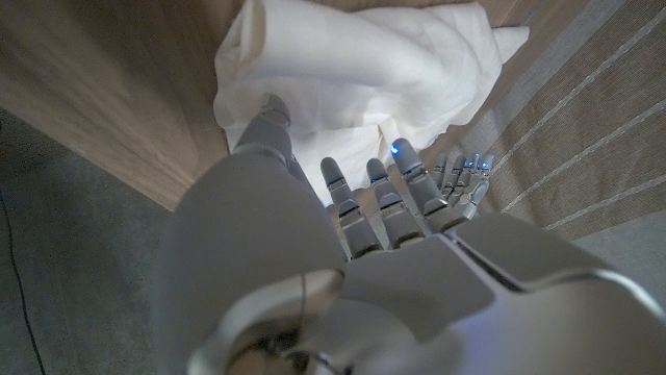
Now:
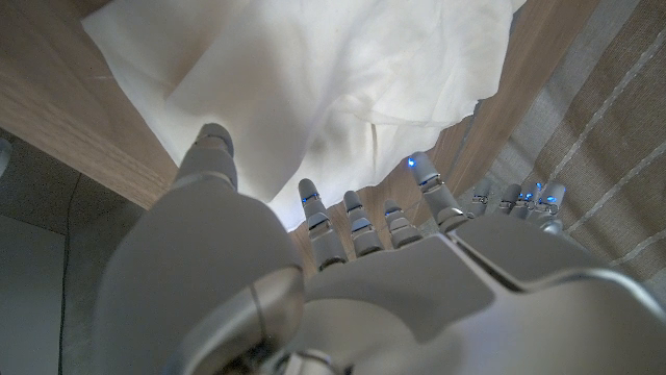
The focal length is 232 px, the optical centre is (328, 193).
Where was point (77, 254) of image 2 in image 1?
out of view
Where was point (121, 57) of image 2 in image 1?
[233, 116]
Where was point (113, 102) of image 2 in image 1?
[208, 146]
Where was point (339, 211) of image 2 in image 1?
[331, 207]
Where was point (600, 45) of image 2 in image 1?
[535, 86]
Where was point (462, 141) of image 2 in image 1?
[429, 148]
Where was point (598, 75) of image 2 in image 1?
[530, 109]
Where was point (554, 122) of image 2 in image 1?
[493, 137]
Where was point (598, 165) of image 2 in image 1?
[517, 175]
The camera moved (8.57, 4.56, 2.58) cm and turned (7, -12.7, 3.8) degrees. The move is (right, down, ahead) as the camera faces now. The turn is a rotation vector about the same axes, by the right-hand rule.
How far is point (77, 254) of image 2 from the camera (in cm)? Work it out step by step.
Same point in image 1: out of view, so can't triangulate
Depth by eye ≈ 95.6 cm
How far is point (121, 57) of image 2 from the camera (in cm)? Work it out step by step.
Same point in image 1: (233, 116)
Lens distortion: small, but non-square pixels can throw off triangulation
Depth by eye ≈ 12.5 cm
